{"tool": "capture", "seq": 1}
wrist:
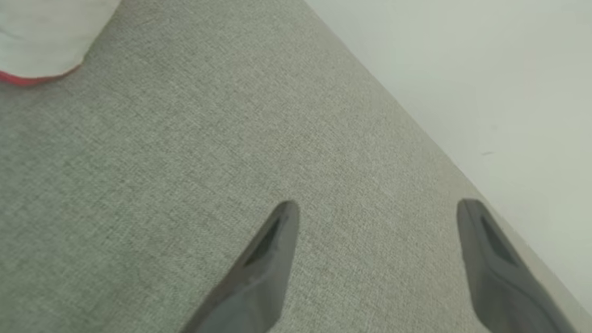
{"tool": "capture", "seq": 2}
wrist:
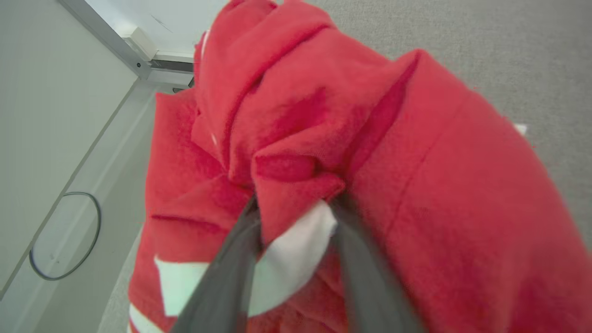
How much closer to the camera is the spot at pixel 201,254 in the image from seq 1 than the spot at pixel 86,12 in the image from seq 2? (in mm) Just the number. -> 332
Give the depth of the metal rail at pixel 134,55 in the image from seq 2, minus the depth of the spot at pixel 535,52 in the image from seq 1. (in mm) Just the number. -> 112
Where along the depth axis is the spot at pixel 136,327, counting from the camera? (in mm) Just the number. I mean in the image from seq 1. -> 149
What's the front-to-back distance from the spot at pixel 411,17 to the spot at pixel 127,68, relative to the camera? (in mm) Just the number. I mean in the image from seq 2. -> 473
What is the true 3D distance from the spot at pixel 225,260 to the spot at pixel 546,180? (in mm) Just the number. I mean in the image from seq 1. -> 638
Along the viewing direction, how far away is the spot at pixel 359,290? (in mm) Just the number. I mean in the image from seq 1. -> 220
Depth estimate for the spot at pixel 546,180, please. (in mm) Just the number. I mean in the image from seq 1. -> 616
